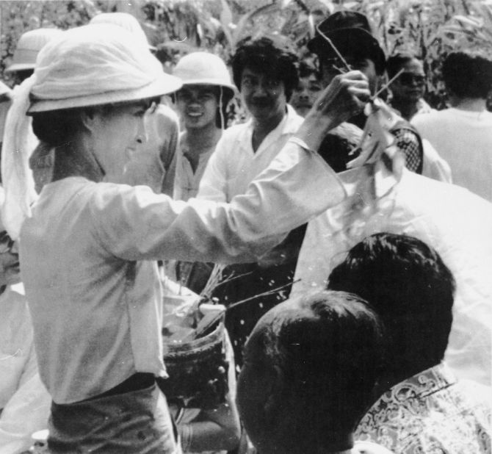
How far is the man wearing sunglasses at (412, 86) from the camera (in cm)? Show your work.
Edge pixels: (396, 53), (410, 120)
Actual span ≈ 21.8 cm
Apparent span = sqrt((410 - 396)^2 + (120 - 53)^2) = 68 px
Focal length ≈ 800 px
Depth = focal length * actual span / apparent span = 800 * 21.8 / 68 = 256.5 cm
